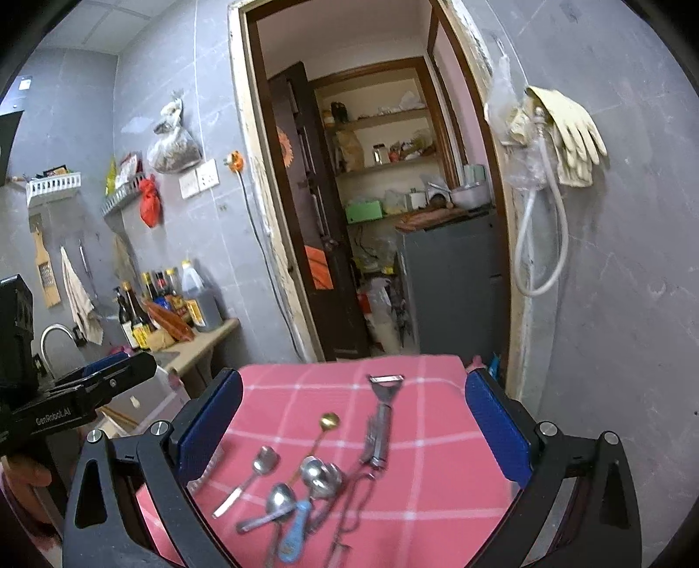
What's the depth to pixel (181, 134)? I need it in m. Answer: It's about 0.63 meters away.
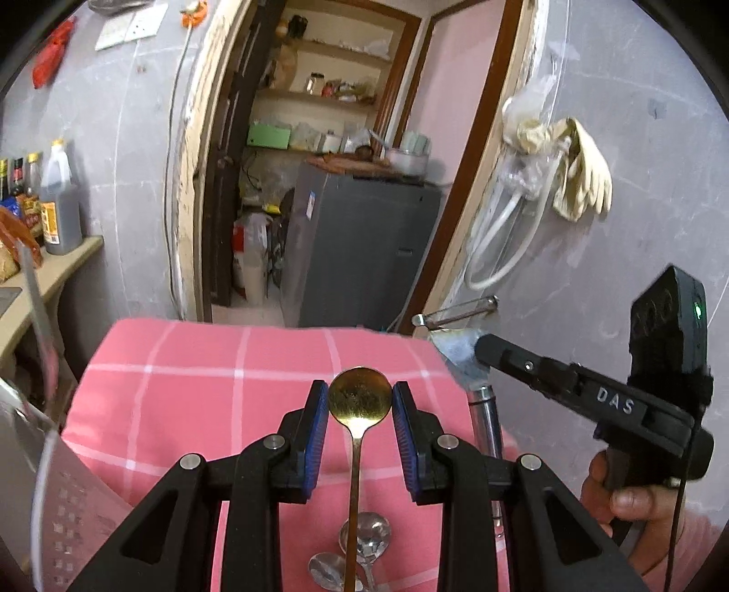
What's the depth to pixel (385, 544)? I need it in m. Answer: It's about 0.16 meters away.
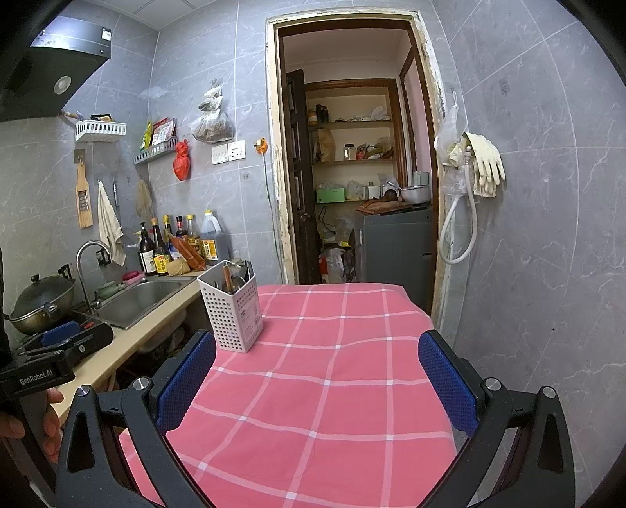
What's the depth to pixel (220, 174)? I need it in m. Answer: It's about 0.99 meters away.
